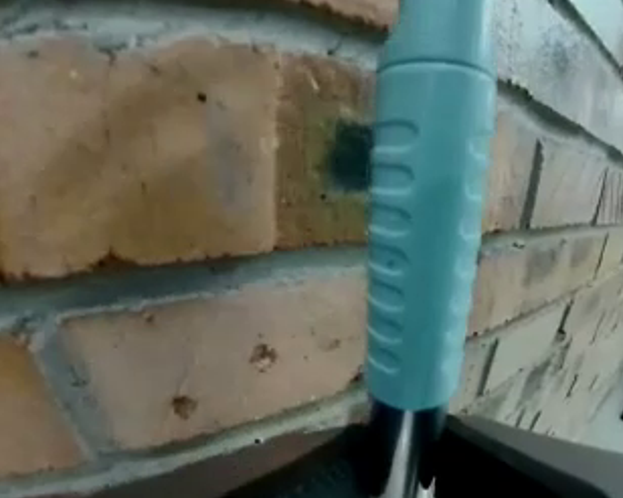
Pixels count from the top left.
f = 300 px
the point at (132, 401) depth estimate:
7.7 cm
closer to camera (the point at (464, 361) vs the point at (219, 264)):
the point at (219, 264)
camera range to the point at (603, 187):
16.5 cm
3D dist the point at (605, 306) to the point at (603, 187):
24.1 cm
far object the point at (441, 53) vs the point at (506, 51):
the point at (506, 51)
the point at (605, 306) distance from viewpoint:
28.0 cm
